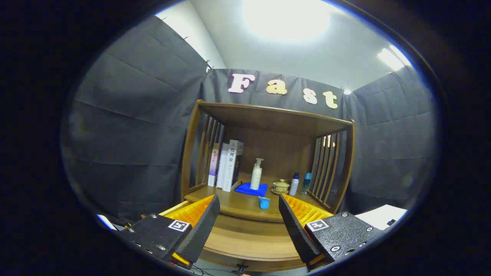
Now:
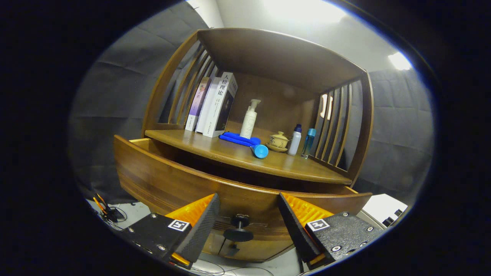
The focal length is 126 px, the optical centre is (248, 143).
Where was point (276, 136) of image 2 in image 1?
[278, 185]
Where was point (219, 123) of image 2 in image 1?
[233, 179]
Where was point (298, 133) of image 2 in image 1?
[296, 180]
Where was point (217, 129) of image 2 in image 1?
[232, 184]
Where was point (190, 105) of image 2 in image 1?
[208, 168]
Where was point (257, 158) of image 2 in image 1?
[262, 209]
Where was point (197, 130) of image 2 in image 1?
[217, 186]
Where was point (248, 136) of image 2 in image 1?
[257, 187]
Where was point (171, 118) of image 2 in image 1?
[197, 181]
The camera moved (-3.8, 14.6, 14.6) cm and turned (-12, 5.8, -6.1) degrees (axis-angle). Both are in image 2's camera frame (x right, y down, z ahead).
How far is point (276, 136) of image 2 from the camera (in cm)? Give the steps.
In image 1: (278, 185)
Lens distortion: too large to triangulate
Estimated depth ~ 45.9 cm
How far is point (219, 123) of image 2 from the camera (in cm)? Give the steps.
In image 1: (233, 179)
Lens distortion: too large to triangulate
Estimated depth ~ 43.6 cm
